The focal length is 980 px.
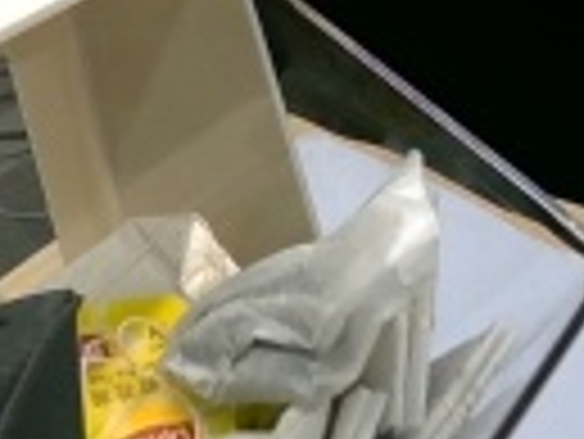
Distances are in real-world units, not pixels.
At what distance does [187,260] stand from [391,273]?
5.1cm

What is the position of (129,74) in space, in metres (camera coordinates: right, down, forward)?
(-0.037, -0.033, 0.228)

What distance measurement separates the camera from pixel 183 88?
0.719 ft

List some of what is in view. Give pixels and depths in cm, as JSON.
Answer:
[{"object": "yellow tea-bag envelope", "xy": [147, 423], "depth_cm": 16.7}]

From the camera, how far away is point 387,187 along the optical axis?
0.535 ft

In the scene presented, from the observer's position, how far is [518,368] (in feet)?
0.545

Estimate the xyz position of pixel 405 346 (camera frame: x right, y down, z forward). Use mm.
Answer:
(19, 21, 163)

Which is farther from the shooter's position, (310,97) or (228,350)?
(310,97)

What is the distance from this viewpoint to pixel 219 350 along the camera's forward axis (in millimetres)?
160

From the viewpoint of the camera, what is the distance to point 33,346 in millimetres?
85

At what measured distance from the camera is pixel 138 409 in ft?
0.555

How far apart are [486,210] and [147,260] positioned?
0.066 metres

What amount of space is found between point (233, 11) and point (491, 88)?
3.205 feet

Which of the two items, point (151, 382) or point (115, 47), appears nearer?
point (151, 382)

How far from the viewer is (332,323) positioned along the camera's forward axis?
15.3cm

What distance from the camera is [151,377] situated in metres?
0.173

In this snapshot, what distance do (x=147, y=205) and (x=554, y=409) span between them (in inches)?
9.39

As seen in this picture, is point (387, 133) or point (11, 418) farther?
point (387, 133)
